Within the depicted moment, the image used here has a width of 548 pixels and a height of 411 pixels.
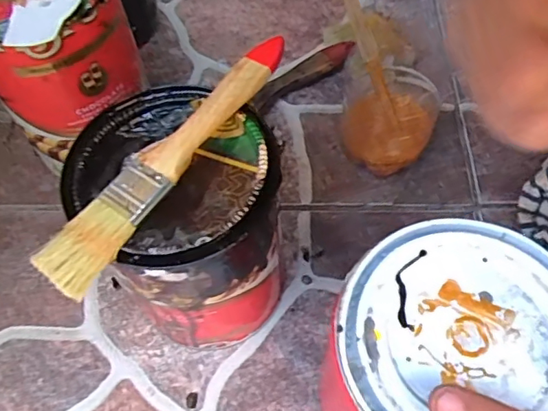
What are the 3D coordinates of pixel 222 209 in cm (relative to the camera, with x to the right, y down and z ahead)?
(-2.3, 0.2, 23.9)

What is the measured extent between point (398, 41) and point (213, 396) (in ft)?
1.09

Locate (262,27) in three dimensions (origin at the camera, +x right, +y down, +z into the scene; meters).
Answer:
(-0.011, -0.164, 0.485)

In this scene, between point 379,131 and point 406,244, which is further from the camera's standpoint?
point 379,131

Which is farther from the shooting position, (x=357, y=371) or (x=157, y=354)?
(x=157, y=354)

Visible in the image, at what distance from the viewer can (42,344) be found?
1.139 ft

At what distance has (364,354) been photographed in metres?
0.21

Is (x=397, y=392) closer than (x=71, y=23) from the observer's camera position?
Yes

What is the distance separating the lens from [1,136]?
1.436 ft

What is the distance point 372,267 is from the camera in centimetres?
22.5

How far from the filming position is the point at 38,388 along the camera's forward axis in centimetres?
33.4

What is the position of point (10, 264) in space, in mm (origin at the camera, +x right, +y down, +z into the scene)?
(-189, 43, 377)

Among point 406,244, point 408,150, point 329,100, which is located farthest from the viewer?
point 329,100

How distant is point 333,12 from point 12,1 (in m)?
0.28

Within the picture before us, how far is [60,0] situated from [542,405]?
12.59 inches

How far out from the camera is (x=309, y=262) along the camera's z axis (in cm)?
36.5

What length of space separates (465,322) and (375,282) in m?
0.04

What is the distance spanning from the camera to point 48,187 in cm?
40.7

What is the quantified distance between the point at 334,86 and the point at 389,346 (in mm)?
282

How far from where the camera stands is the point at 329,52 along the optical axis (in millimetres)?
437

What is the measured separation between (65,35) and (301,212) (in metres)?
0.19

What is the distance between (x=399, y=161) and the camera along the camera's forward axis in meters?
0.38

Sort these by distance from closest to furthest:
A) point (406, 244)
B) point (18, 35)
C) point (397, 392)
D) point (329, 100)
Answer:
point (397, 392) < point (406, 244) < point (18, 35) < point (329, 100)
